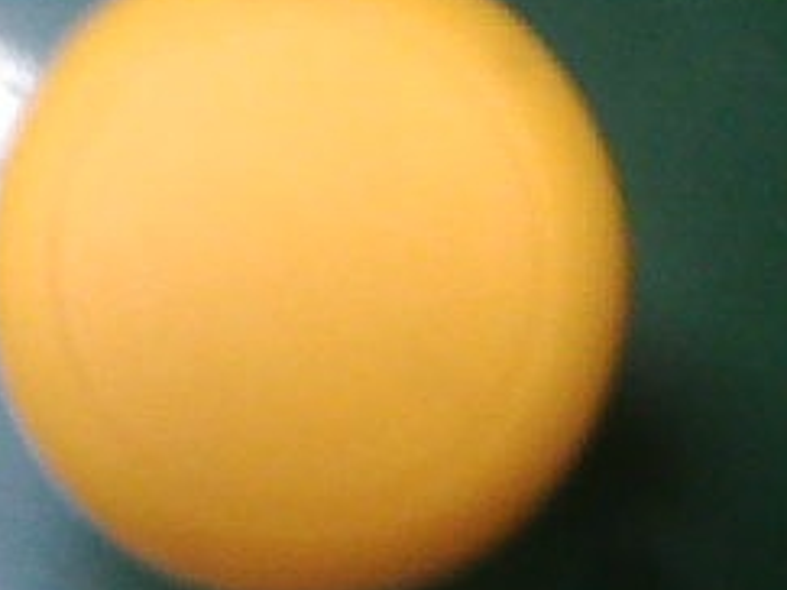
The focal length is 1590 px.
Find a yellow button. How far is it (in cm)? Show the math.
Position in the image: (306, 235)
Edges: (18, 146), (604, 397)
Size in the image = sqrt((604 - 18)^2 + (397 - 146)^2) = 637 px
Actual size ≈ 3.8 cm
Distance = focal length * actual size / size in the image = 1590 * 3.8 / 637 = 9.5 cm
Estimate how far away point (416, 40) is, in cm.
9.2
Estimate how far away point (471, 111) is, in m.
0.091
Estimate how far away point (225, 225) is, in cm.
9.0
